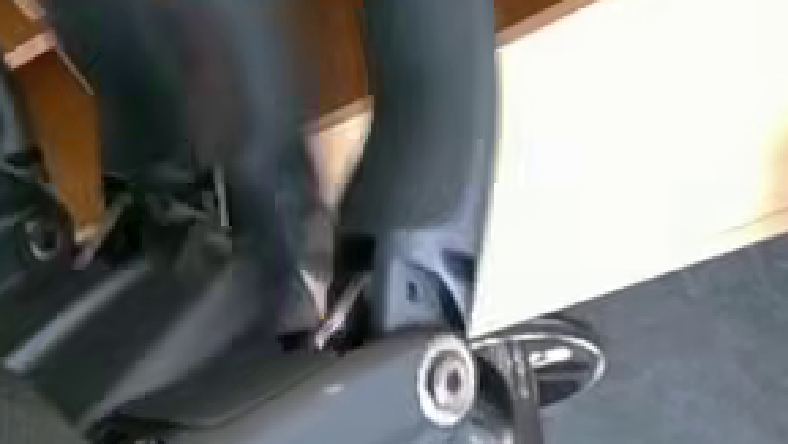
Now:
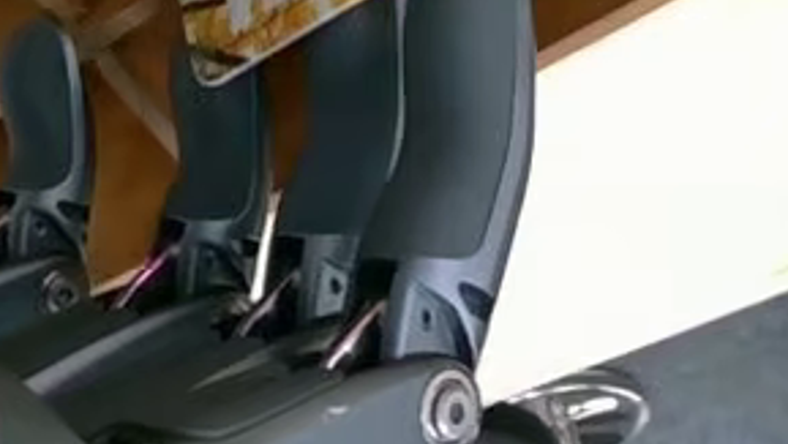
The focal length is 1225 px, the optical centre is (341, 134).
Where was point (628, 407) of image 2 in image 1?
[585, 357]
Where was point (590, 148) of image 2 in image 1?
[529, 119]
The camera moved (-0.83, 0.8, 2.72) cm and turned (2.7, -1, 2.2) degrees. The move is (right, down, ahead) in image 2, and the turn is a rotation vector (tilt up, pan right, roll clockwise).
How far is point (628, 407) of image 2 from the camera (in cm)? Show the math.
Match in image 1: (585, 357)
Lens distortion: small
Without the rotation = (585, 357) rotated by (-2.7, 1, -2.2) degrees = (619, 408)
Parallax in x = 619 - 628 = -9 px, too small to triangulate
Depth ≈ 215.0 cm
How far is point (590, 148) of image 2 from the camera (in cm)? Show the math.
Match in image 1: (529, 119)
Lens distortion: small
Without the rotation = (529, 119) rotated by (-2.7, 1, -2.2) degrees = (551, 169)
Parallax in x = 551 - 590 = -39 px
Pixels from centre = 551 - 341 = 210 px
Depth = (focal length × move right - pixels from centre × move ahead) / parallax = (1225 × (-0.83) - 210 × 2.72) / (-39) = (-1016.75 - 571.2) / (-39) = -1587.95 / (-39) = 40.7 cm
